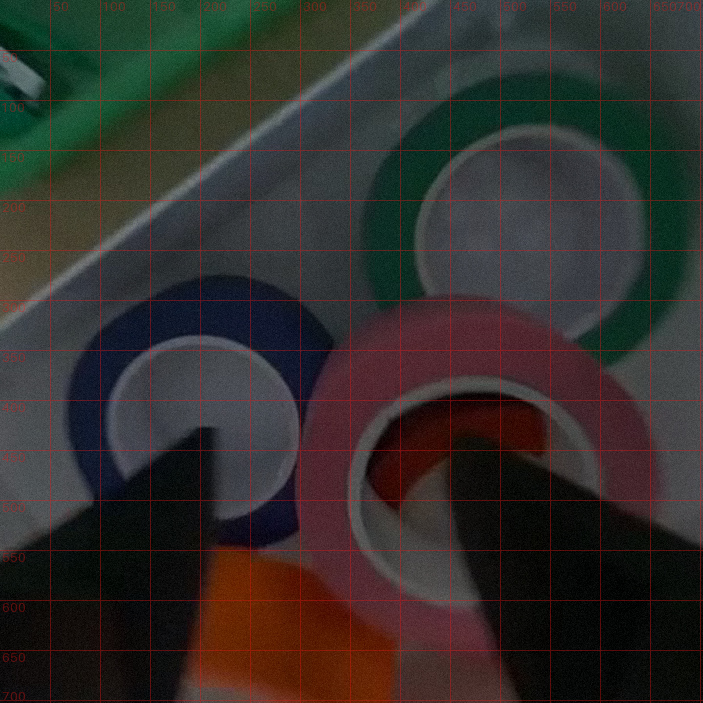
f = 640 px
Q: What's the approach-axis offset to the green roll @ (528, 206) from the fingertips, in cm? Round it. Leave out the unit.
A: 3
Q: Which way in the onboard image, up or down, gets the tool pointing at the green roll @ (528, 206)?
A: up
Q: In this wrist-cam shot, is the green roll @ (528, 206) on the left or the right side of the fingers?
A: right
